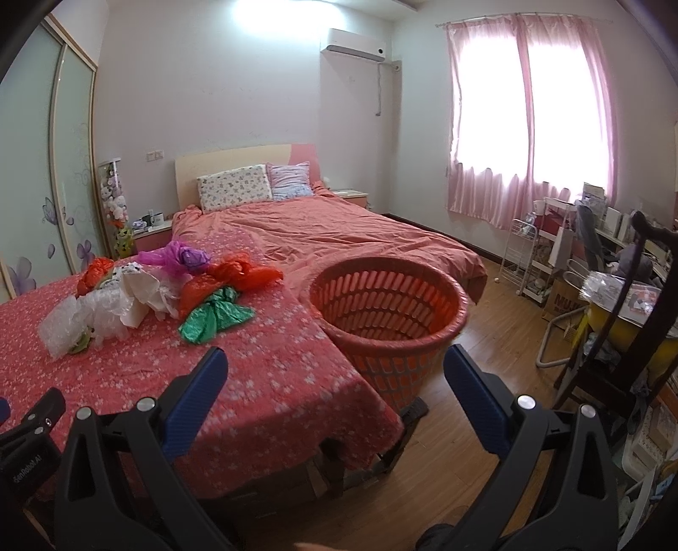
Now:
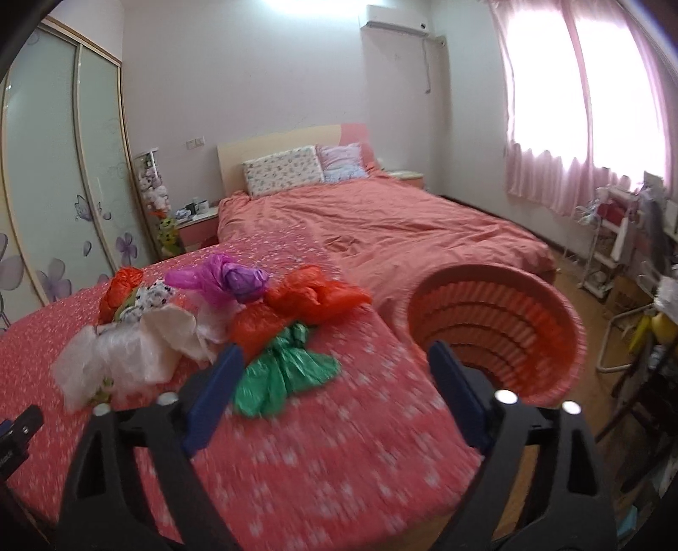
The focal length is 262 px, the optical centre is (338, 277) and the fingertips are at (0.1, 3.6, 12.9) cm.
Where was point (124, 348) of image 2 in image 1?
[108, 298]
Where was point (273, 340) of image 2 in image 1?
[211, 296]
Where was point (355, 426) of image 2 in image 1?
[260, 347]
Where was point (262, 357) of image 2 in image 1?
[202, 306]
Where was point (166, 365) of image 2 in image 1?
[135, 316]
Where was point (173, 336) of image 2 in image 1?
[142, 294]
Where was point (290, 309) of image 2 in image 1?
[223, 276]
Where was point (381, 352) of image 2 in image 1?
[285, 307]
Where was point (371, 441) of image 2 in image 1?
[270, 356]
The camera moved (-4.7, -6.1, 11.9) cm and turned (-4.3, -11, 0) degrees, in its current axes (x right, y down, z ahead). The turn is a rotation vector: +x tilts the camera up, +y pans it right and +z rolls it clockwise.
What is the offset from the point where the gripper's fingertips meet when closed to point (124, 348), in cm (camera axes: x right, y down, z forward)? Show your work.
Same point in image 1: (108, 298)
Lens distortion: too large to triangulate
Depth ~ 18.3 cm
Right of the camera ~ -20.8 cm
Down from the camera ~ 6.9 cm
Offset = (right, down, depth) - fingertips = (-20.8, 6.9, 18.3) - (0.1, 3.6, 12.9) = (-20.9, 3.3, 5.4) cm
Between the fingers? no
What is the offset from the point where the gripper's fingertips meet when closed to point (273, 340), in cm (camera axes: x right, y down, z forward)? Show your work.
Same point in image 1: (211, 296)
Lens distortion: small
With the camera's turn undone = (211, 296) rotated by (4.3, 11, 0) degrees = (269, 276)
Shift in y = 276 - 340 = -64 px
Pixels from centre = 276 - 277 = -1 px
Depth = (focal length * move down - pixels from centre * move ahead) / shift = (262 * (-6.1) - (-1) * 11.9) / (-64) = (-1598.2 - (-11.9)) / (-64) = -1586.3 / (-64) = 24.8 cm
Right of the camera ~ -6.4 cm
Down from the camera ~ 6.2 cm
Offset = (right, down, depth) - fingertips = (-6.4, 6.2, 24.8) - (0.1, 3.6, 12.9) = (-6.5, 2.6, 11.9) cm
Between the fingers? no
